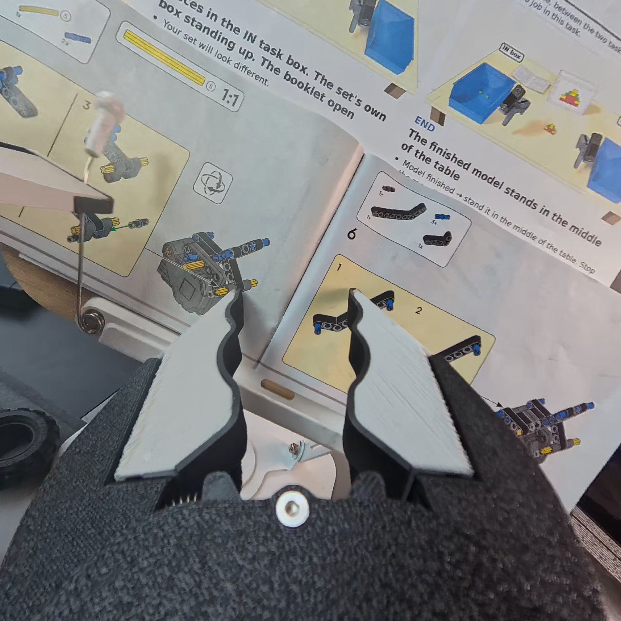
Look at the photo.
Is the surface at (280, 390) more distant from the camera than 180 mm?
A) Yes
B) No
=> B)
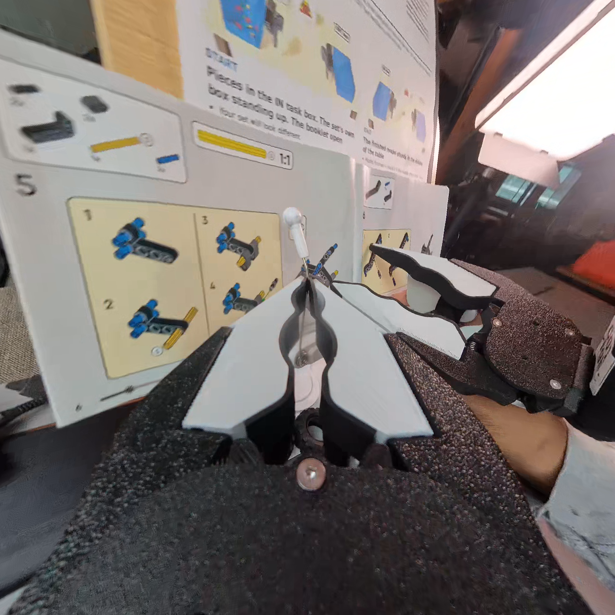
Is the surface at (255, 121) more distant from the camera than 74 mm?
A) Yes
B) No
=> A)
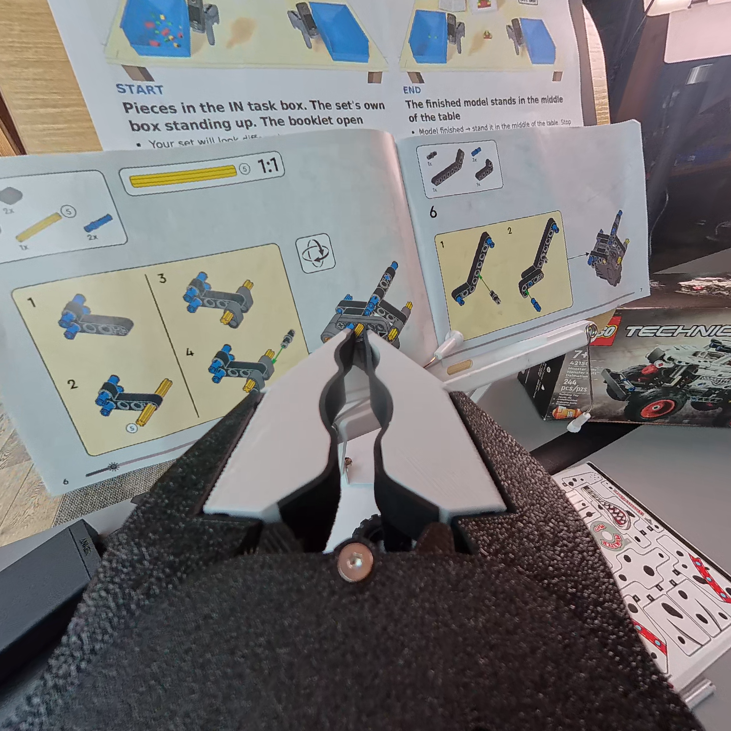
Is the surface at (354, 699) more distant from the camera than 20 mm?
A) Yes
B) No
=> A)
